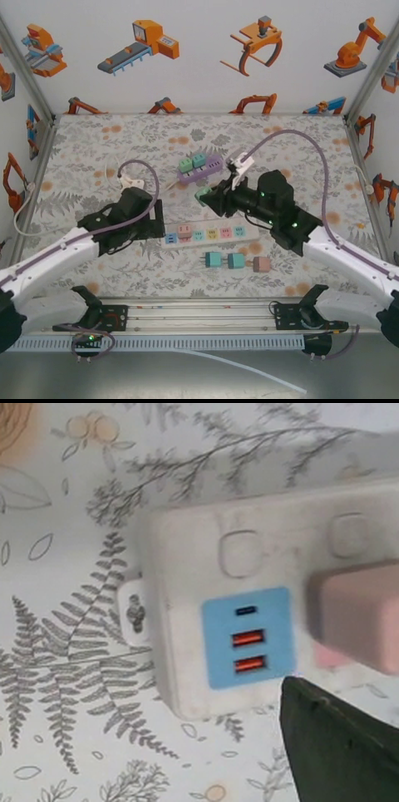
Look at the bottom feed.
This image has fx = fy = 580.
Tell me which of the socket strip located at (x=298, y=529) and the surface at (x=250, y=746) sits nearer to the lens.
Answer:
the socket strip located at (x=298, y=529)
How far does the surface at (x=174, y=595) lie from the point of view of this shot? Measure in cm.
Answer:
20.4 cm
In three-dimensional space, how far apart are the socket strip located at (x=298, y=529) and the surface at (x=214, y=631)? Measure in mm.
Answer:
47 mm
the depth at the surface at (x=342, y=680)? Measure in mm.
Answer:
232 mm
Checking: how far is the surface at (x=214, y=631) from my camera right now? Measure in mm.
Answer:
211 mm
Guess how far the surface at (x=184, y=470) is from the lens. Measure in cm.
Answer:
22.8 cm
